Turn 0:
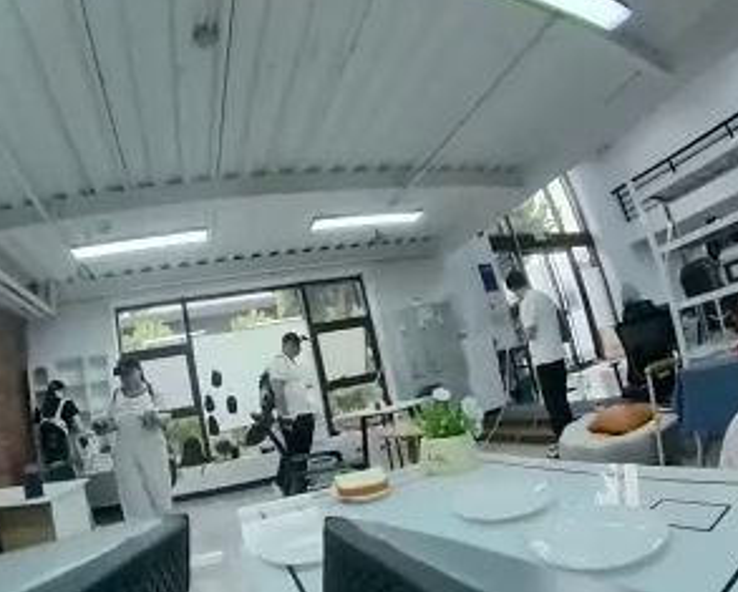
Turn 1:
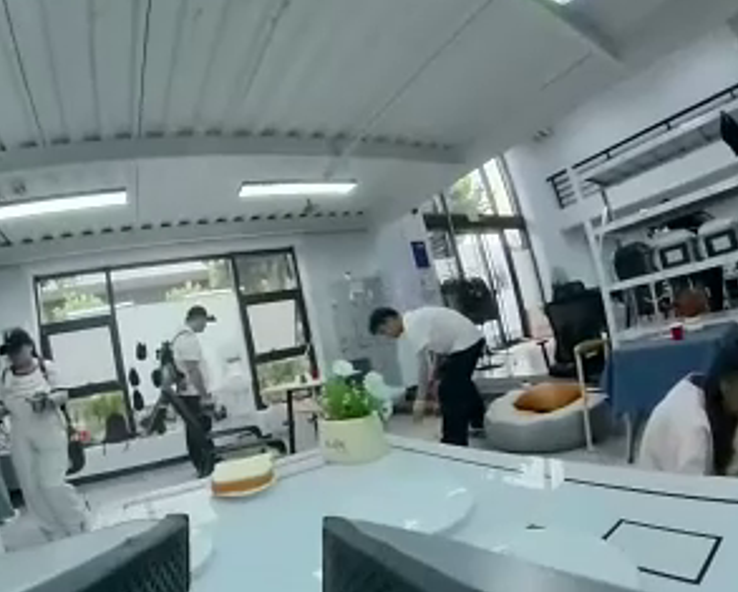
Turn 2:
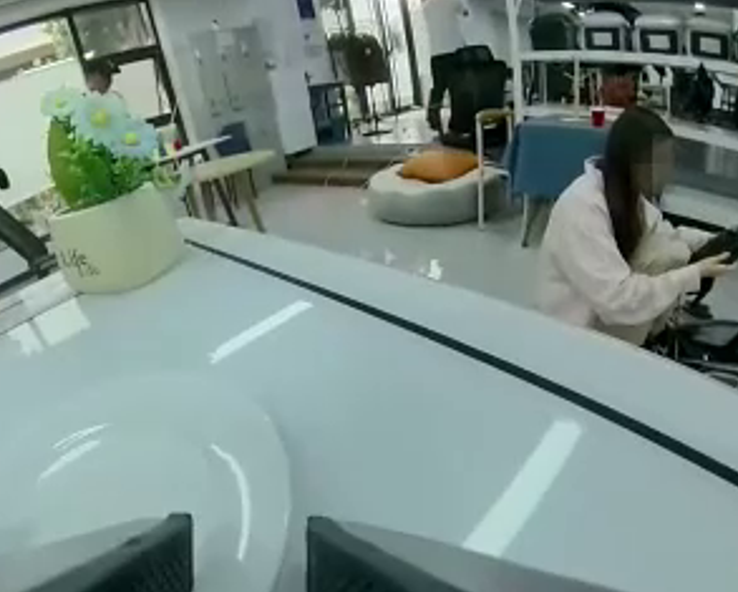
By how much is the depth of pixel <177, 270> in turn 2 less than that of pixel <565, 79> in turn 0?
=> 2.62 meters
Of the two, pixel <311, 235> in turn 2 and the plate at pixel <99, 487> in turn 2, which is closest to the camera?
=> the plate at pixel <99, 487> in turn 2
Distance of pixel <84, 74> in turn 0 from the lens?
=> ~1.55 meters
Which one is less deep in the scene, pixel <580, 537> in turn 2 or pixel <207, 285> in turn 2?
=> pixel <580, 537> in turn 2
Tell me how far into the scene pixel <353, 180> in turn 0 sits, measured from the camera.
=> ~3.49 meters
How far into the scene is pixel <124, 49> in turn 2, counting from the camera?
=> ~3.26 meters
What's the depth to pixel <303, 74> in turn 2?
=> ~4.50 meters
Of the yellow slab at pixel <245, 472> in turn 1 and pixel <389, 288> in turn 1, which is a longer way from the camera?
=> pixel <389, 288> in turn 1
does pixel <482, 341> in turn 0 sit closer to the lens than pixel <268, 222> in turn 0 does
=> nope
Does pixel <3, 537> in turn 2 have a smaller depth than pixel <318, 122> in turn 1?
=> yep
